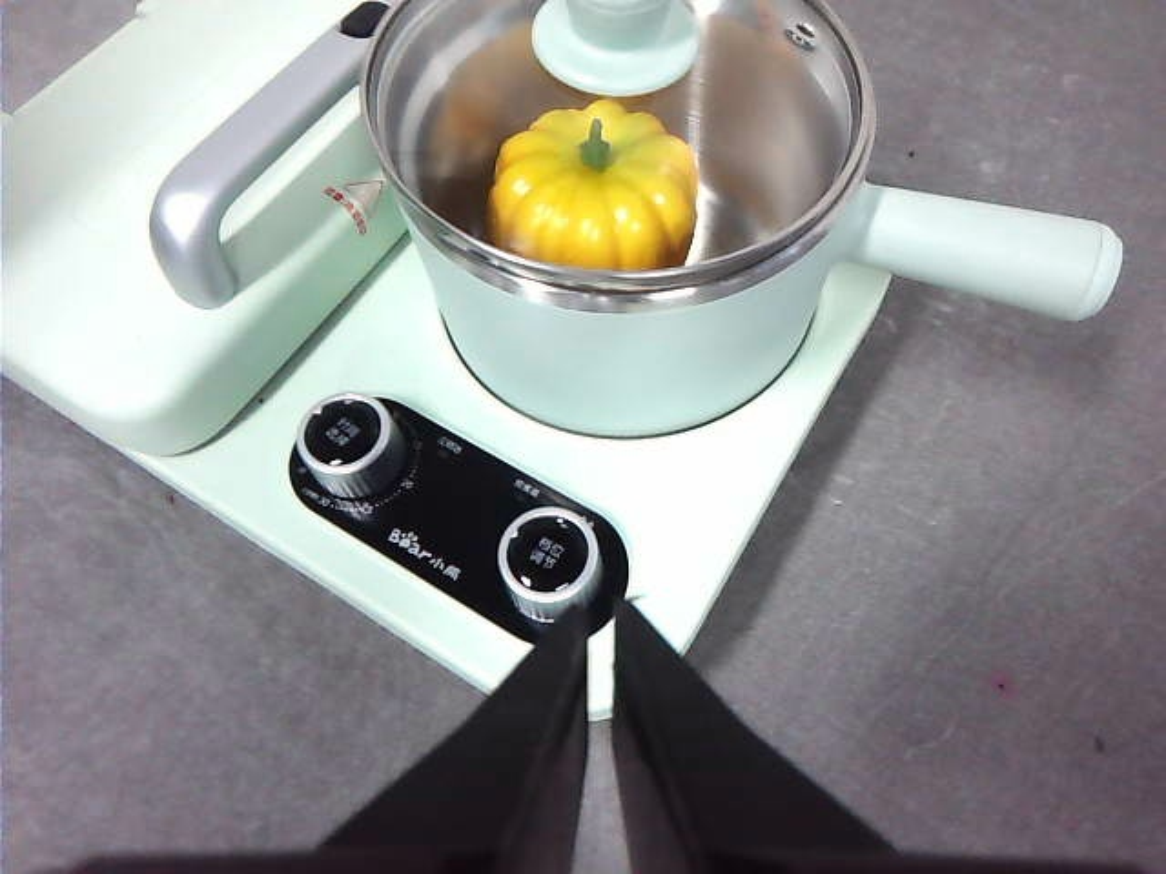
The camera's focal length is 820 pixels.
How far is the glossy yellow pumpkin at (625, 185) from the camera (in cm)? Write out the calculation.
Physical span ~ 7.4 cm
Edge pixels: (494, 178), (697, 190)
Span in pixels = sqrt((697 - 494)**2 + (190 - 178)**2) = 203 px
Distance from the camera = focal length * physical span / span in pixels = 820 * 7.4 / 203 = 29.9 cm
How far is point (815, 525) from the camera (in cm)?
34.5
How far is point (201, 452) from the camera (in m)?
0.306
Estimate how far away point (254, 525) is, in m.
0.293
